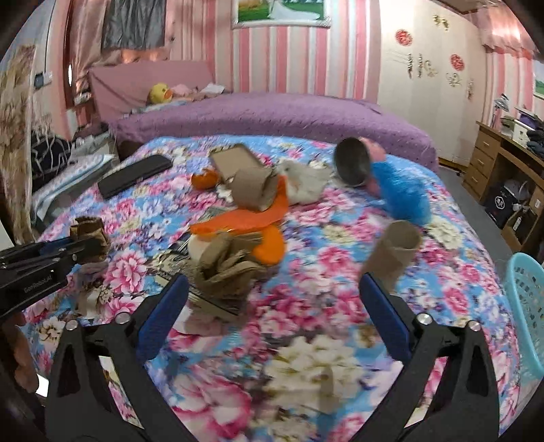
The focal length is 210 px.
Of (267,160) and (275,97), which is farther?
(275,97)

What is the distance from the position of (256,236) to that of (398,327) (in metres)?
0.118

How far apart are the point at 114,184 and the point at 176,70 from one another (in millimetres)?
2388

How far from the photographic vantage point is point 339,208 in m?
0.264

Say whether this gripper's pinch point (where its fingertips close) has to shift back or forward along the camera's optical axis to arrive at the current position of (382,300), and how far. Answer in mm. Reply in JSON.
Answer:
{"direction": "back", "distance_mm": 48}

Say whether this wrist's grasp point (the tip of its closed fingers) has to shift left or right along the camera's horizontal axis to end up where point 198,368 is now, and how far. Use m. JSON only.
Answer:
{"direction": "left", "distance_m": 0.052}

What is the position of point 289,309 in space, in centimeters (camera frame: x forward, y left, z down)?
(15.4, -1.4, 7.3)

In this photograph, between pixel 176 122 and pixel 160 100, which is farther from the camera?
pixel 160 100

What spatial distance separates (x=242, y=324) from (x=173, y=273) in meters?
0.079

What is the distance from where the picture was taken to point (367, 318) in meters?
0.143

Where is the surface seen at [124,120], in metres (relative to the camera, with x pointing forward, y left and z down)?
(1.119, 1.054, -0.685)

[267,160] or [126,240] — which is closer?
[126,240]

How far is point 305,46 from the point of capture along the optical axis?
6.815 ft

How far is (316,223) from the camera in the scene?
240 millimetres

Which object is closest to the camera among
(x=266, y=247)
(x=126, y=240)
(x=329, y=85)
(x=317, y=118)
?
(x=266, y=247)

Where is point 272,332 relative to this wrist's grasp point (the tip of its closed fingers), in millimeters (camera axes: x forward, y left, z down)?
(9, 0, 48)

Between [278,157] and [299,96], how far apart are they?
1.809 metres

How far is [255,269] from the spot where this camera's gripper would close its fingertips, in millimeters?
15

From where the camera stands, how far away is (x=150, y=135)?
1085mm

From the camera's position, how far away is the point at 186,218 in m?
0.248

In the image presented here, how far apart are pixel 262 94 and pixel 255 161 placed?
195.9cm

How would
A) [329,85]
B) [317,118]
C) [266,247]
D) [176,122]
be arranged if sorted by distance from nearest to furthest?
1. [266,247]
2. [317,118]
3. [176,122]
4. [329,85]

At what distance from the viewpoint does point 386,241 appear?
13.8 centimetres

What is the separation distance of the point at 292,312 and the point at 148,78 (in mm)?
2275

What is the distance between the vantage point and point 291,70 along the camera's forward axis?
91.82 inches

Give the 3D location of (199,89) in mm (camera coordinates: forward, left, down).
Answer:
(2283, 949, -1672)

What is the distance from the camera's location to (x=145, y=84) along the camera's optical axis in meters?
1.432
